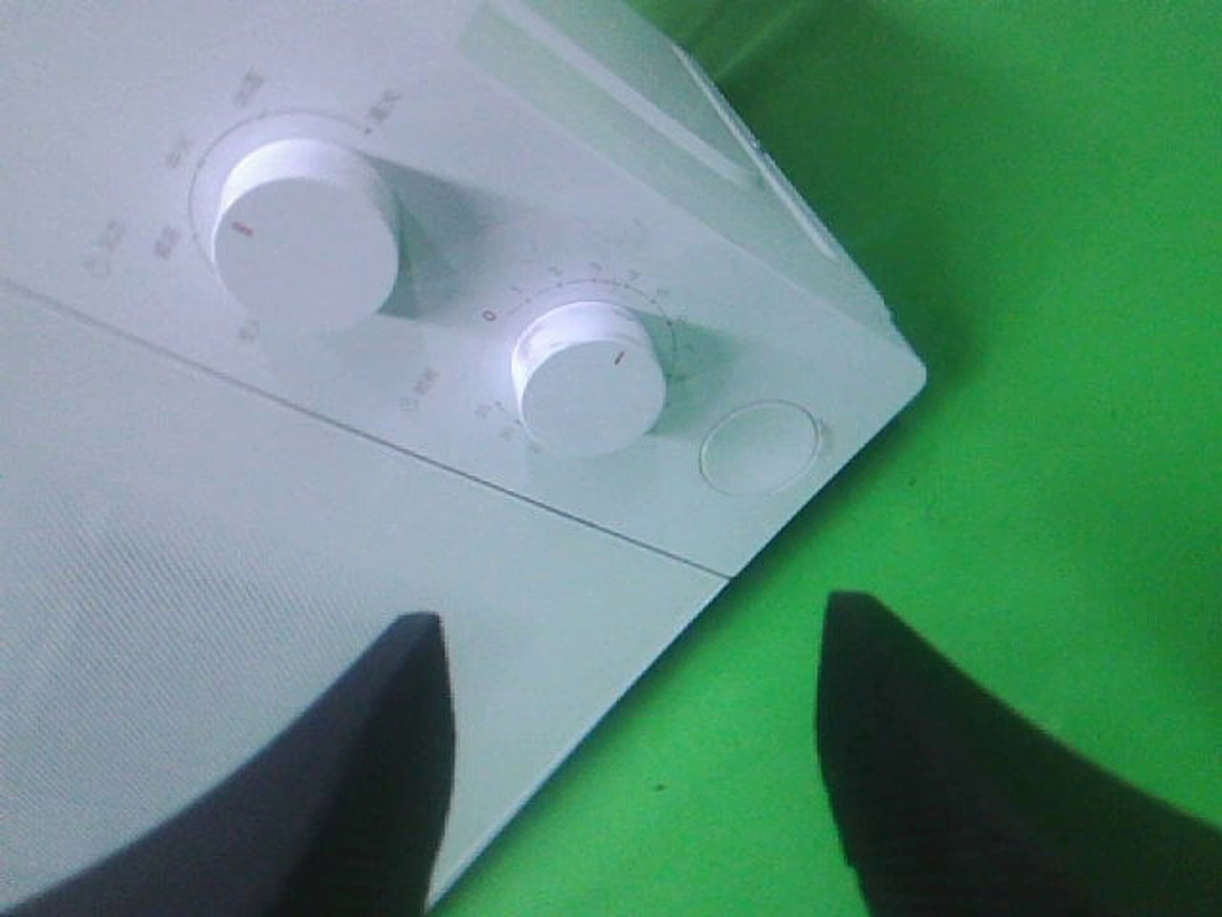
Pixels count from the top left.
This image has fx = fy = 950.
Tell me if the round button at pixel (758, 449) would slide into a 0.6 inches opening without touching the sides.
No.

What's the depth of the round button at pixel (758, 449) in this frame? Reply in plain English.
It's about 10.5 inches away.

